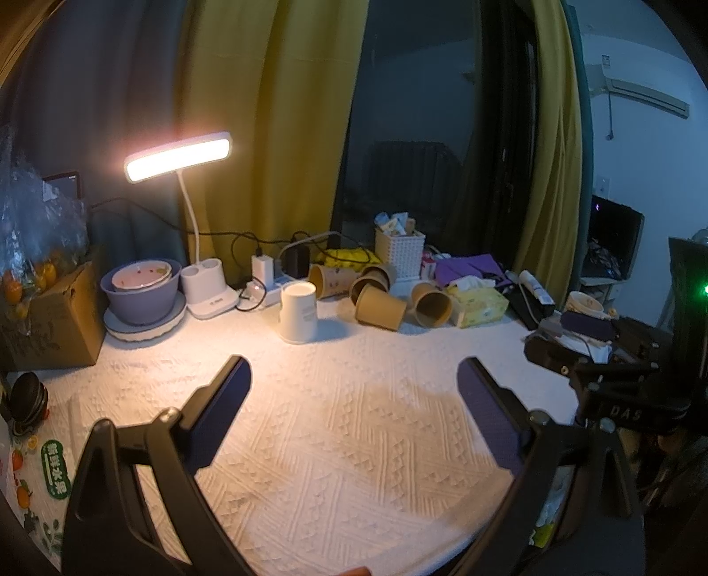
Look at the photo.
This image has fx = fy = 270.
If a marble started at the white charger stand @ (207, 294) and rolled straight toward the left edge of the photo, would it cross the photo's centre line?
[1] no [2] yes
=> 1
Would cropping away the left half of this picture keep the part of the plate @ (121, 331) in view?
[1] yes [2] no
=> 2
